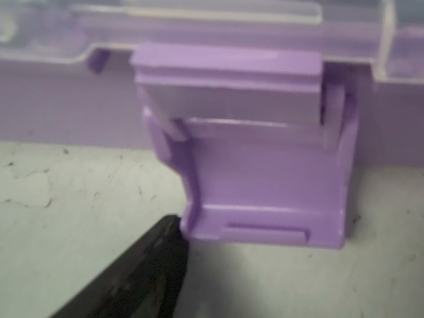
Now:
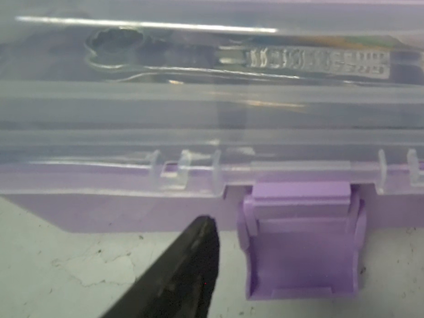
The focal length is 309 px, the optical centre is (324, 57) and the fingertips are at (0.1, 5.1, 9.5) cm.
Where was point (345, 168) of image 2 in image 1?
[311, 22]
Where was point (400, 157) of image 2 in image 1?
out of view
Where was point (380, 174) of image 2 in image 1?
[382, 39]
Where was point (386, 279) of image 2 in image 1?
[389, 234]
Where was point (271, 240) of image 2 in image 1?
[213, 154]
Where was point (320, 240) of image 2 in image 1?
[288, 159]
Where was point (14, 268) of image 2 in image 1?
out of view
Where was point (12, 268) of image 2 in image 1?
out of view
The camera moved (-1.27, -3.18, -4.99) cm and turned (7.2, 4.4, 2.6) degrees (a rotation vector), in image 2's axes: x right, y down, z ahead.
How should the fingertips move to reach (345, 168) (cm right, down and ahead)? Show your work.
Match in image 1: (311, 22)
Lens distortion: small
Corrected for the turn = (311, 22) rotated by (-7.2, -4.4, -2.6) degrees = (287, 62)
Parallax in y = 62 - 168 = -106 px
Pixels from centre = 62 - 57 = 5 px
Depth = (focal length · move down - pixels from centre · move ahead) / parallax = (309 · (-3.18) - 5 · (-4.99)) / (-106) = (-982.62 - (-24.95)) / (-106) = -957.67 / (-106) = 9.0 cm
Right of the camera ≈ 0.6 cm
Down from the camera ≈ 3.0 cm
From the fingertips = (right, down, depth) - fingertips = (0.6, 3.0, 9.0) - (0.1, 5.1, 9.5) = (0.5, -2.1, -0.5) cm
If I closed now, would that point be between the fingertips? no
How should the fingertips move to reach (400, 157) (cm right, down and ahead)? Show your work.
Match in image 1: out of view, so can't triangulate
Depth ≈ 9.9 cm
Right of the camera ≈ 2.5 cm
Down from the camera ≈ 3.0 cm
From the fingertips = (right, down, depth) - fingertips = (2.5, 3.0, 9.9) - (0.1, 5.1, 9.5) = (2.4, -2.1, 0.4) cm
If I closed now, would that point be between the fingertips? maybe
